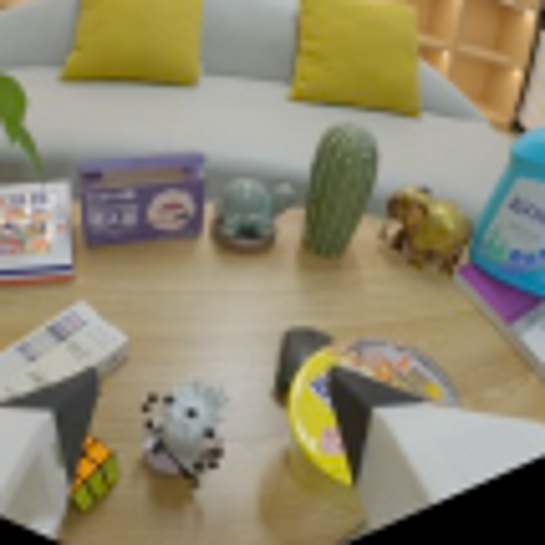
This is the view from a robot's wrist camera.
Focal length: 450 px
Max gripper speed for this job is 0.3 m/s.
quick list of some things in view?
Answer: cactus, purple box, gold figurine, blue bottle, puzzle cube, spotted figurine
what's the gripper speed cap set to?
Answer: 0.3 m/s
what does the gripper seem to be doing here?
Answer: probably picking up or sorting tabletop items
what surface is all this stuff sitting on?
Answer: a light wooden tabletop
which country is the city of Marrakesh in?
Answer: Morocco
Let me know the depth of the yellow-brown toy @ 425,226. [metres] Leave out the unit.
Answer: 0.57
